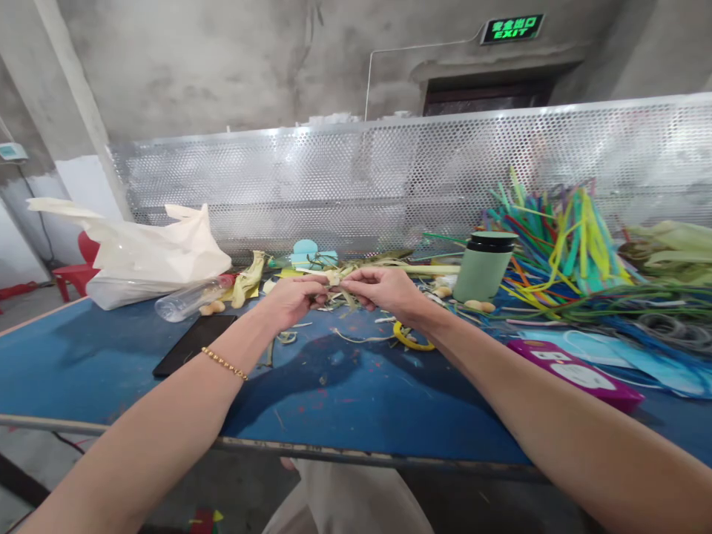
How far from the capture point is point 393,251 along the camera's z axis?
2.510 feet

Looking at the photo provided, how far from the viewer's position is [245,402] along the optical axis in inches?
9.17

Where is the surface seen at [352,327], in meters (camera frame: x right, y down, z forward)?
(-0.009, 0.140, 0.417)

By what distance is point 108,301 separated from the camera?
0.37 meters

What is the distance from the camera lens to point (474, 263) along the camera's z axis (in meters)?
0.53

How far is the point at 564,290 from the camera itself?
0.64 metres

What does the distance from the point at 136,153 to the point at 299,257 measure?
608 millimetres

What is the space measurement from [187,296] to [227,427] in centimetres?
31.6

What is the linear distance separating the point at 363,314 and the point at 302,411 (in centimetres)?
26.6

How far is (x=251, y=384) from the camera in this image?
260 millimetres

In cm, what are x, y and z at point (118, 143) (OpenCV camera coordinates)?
(-65.2, -46.6, 49.0)

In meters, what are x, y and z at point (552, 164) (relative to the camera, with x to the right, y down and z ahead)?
(0.474, -0.344, 0.758)

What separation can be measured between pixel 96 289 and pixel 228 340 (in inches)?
17.13

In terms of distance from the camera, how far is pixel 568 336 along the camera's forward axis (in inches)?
17.26

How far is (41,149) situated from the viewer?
139.4 centimetres

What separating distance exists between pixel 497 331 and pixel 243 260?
676 millimetres

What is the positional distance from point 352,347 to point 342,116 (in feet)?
7.88

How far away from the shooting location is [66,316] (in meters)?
0.34
